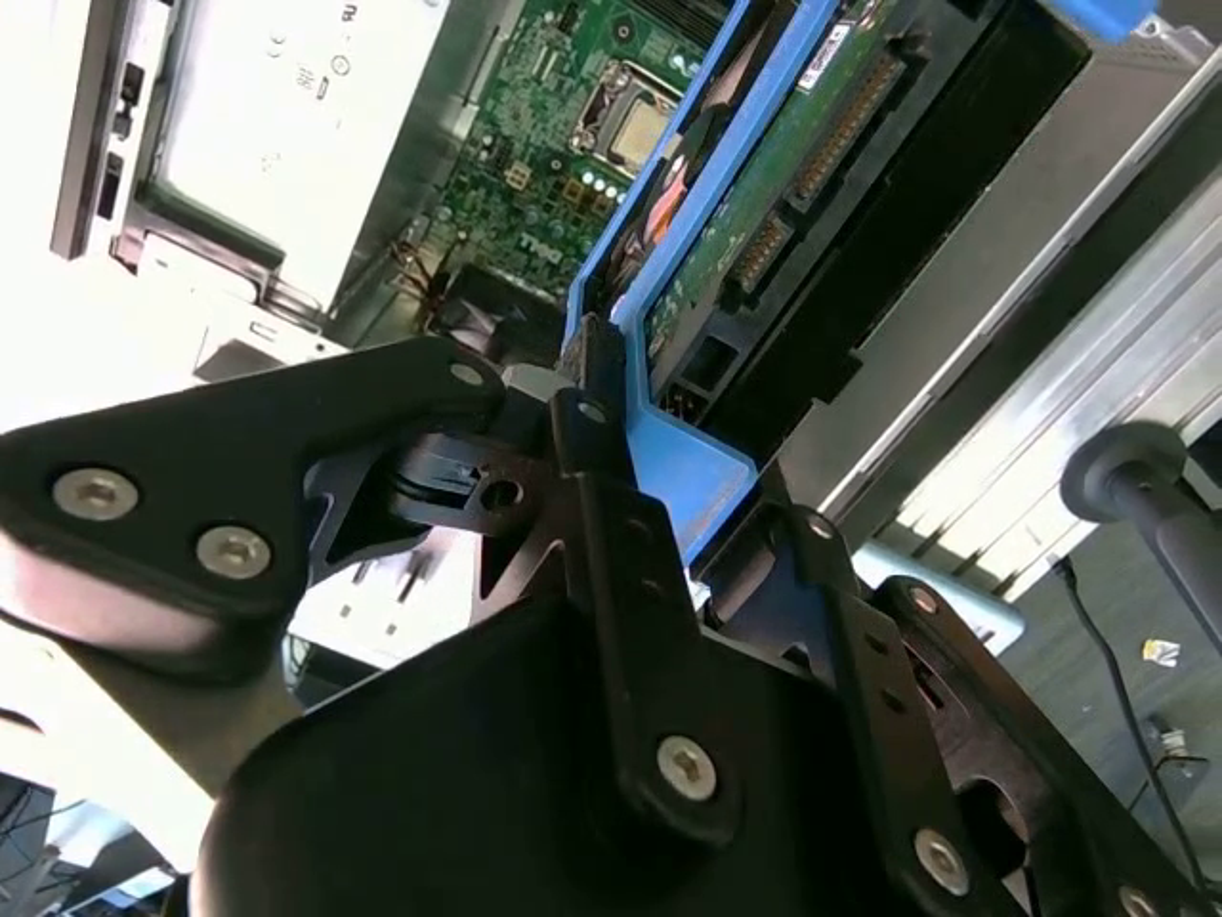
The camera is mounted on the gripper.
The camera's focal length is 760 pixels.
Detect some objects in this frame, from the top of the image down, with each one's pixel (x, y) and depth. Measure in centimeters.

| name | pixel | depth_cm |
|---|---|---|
| green circuit board | [850, 73] | 11.9 |
| green circuit board | [575, 100] | 39.8 |

